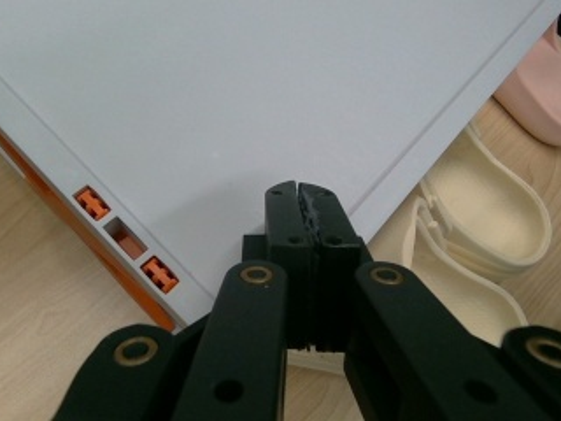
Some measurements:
Which is nearer in depth, the spot at pixel x=274, y=230 or the spot at pixel x=465, y=64?
spot at pixel x=274, y=230
How far does the spot at pixel x=156, y=76 lie from the point of view of this shot, in cm?
12.0
From the camera, how far is the spot at pixel x=128, y=237, in cm?
10.1
What's the depth to the spot at pixel x=388, y=188, in cm?
12.0
the spot at pixel x=200, y=241 or the spot at pixel x=58, y=255 nearer to camera
spot at pixel x=200, y=241
Checking: how far is the spot at pixel x=58, y=255 from the spot at pixel x=200, y=241, in cm?
19.9
